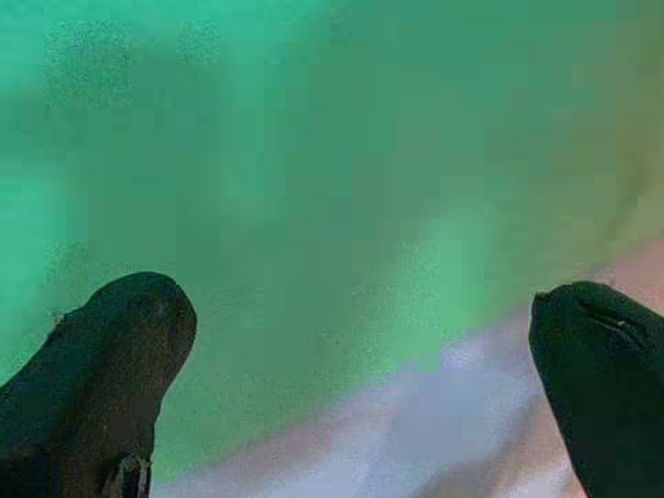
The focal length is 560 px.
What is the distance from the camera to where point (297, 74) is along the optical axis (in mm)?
178

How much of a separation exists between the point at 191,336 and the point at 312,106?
0.108 m

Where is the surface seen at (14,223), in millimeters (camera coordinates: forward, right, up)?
(167, -97, 8)

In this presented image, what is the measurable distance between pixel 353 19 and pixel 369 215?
7.9 centimetres

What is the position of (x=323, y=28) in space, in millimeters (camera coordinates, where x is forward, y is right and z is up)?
(173, -3, 68)

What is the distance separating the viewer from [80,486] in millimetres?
62

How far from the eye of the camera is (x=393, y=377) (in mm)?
317

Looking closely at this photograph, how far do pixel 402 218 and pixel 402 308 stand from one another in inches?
2.32

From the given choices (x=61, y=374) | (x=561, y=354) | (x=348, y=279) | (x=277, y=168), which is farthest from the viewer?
(x=348, y=279)

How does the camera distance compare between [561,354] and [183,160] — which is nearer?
[561,354]

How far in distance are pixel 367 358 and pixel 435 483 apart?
0.212m

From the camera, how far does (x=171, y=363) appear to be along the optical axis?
0.094 metres

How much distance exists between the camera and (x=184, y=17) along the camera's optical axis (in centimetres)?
15.3

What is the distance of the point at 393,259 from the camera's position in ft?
0.828

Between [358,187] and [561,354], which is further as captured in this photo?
[358,187]

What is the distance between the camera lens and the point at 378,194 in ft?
0.735

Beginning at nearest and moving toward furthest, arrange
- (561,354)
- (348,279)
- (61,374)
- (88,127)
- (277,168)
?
(61,374) → (561,354) → (88,127) → (277,168) → (348,279)

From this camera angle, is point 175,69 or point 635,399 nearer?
point 635,399

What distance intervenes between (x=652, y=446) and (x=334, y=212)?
160mm

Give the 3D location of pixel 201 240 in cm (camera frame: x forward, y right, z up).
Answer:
(20.1, -4.7, 0.3)

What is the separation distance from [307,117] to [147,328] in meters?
0.122

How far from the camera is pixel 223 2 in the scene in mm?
156

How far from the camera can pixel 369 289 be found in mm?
258
